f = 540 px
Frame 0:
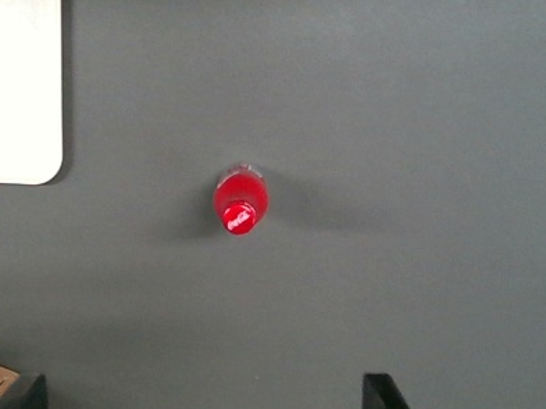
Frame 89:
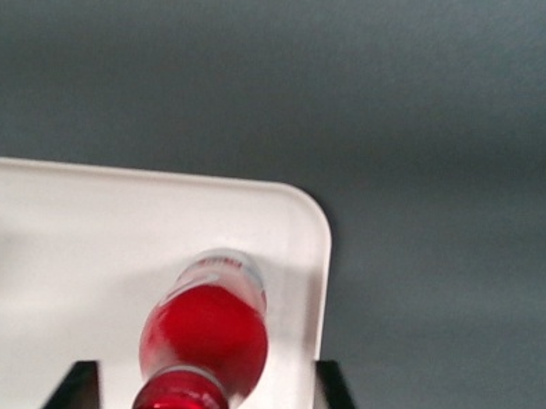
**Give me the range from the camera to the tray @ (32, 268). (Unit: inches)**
Around 12.5 inches.

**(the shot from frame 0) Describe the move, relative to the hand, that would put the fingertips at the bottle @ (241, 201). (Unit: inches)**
Estimate: 0.6 inches to the right, 0.4 inches up and 12.8 inches forward.

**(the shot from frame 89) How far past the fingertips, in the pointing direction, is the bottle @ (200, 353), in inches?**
Looks like 0.9 inches.

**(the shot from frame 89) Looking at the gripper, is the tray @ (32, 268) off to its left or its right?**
I'd say left.

